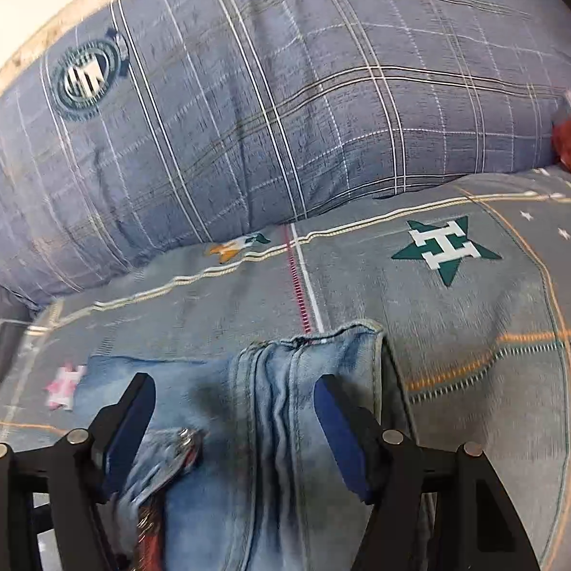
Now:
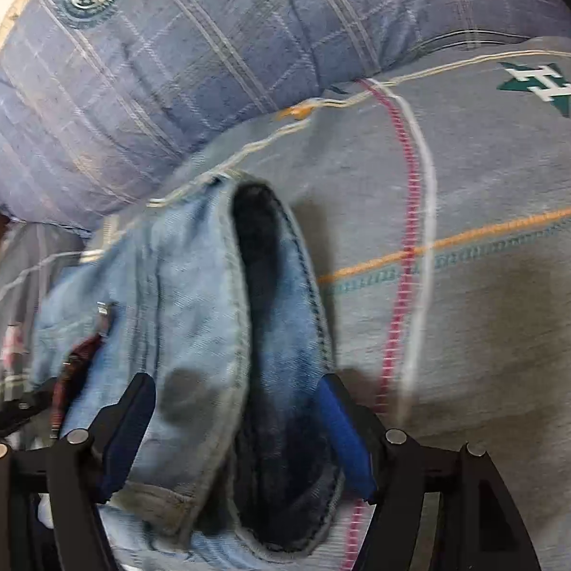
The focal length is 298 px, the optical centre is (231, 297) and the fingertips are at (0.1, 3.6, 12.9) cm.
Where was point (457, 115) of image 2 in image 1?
[348, 286]
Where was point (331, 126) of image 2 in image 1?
[244, 280]
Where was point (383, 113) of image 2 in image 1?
[288, 277]
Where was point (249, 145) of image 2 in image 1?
[179, 277]
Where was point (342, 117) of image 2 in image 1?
[255, 271]
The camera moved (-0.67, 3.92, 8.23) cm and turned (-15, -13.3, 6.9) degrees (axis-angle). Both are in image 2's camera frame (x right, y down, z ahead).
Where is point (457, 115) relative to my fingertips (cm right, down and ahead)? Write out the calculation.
Match in image 1: (348, 286)
Lens distortion: too large to triangulate
Estimated depth ≈ 13.0 cm
Right of the camera ≈ 15.5 cm
Down from the camera ≈ -12.5 cm
Offset = (right, down, depth) - fingertips = (15.5, -12.5, 13.0) - (0.1, 3.6, 12.9) = (15.4, -16.1, 0.1) cm
Between the fingers? no
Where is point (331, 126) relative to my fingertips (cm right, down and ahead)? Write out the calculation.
Match in image 1: (244, 280)
Lens distortion: too large to triangulate
Estimated depth ≈ 21.1 cm
Right of the camera ≈ 8.4 cm
Down from the camera ≈ -14.4 cm
Offset = (right, down, depth) - fingertips = (8.4, -14.4, 21.1) - (0.1, 3.6, 12.9) = (8.3, -18.0, 8.2) cm
Between the fingers? no
